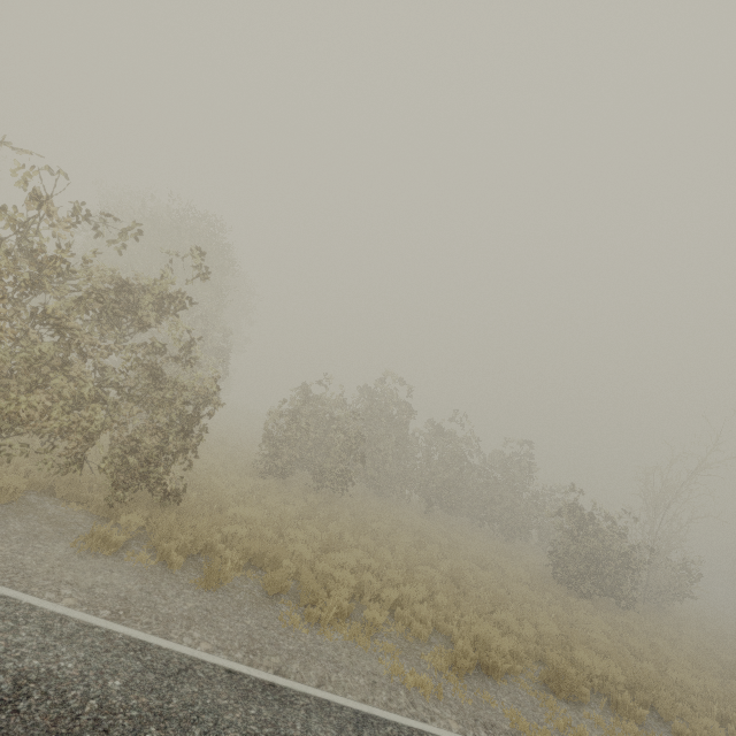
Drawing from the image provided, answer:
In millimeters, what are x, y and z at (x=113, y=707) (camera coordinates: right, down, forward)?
(-2551, 3403, 3686)

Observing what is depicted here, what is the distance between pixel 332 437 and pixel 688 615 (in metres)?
25.4

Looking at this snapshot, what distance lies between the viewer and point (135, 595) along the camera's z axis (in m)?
5.84

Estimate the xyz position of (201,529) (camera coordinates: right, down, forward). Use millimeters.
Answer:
(-3533, 3435, 7824)

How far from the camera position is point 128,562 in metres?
6.62

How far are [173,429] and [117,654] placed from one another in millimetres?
4632

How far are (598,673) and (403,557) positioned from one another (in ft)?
18.6

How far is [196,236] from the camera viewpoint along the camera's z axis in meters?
21.1

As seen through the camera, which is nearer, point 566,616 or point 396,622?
point 396,622

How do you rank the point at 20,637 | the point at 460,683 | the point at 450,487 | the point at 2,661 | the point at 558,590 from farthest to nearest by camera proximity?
the point at 450,487, the point at 558,590, the point at 460,683, the point at 20,637, the point at 2,661

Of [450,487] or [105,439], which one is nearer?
[105,439]

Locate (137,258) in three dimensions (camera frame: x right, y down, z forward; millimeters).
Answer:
(-12384, -5899, 19766)

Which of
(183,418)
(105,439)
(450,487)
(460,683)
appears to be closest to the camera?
(460,683)

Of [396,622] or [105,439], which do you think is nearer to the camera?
[396,622]

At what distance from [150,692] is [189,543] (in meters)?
3.93

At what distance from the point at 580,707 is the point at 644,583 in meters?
19.5

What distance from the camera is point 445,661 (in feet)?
23.1

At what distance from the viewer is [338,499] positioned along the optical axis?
1848 cm

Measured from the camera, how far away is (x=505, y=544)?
23.2 m

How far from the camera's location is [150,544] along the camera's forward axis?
24.7 ft

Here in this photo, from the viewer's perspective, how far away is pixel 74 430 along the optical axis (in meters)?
7.45

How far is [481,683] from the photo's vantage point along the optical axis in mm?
7125

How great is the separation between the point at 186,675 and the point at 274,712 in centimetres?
114
